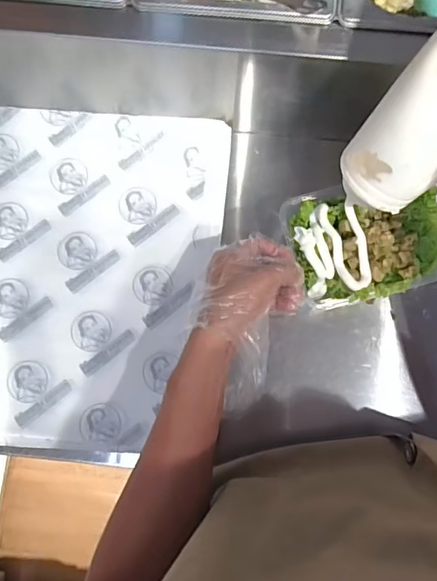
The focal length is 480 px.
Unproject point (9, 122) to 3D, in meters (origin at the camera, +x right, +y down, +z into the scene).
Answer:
(-0.236, -0.191, 0.549)

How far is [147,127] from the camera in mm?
542

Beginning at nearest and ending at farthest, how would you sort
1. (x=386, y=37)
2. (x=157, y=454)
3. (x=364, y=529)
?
(x=364, y=529) < (x=157, y=454) < (x=386, y=37)

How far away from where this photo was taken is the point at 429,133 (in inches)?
13.25

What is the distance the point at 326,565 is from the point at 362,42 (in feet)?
1.309

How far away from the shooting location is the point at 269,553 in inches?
11.23

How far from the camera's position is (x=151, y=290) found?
51.0 centimetres

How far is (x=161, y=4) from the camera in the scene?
0.411 m

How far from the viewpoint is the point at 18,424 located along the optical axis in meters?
0.496

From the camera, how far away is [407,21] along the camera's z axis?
39.8cm

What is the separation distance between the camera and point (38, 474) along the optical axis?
1.325 metres

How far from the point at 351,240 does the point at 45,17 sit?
399 mm

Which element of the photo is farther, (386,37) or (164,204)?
(164,204)

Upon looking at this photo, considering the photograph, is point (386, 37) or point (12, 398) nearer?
point (386, 37)

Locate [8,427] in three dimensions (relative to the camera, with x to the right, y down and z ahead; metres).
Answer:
(-0.213, 0.139, 0.494)

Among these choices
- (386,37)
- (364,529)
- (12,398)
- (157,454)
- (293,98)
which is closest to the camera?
(364,529)

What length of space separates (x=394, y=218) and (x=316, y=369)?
0.174 metres

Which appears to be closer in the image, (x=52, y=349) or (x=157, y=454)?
(x=157, y=454)

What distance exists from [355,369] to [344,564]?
10.11 inches

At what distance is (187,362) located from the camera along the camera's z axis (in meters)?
0.393

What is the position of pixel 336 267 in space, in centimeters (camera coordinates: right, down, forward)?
(11.5, -2.2, 46.2)

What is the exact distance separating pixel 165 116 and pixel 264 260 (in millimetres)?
219

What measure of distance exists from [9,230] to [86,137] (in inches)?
5.30
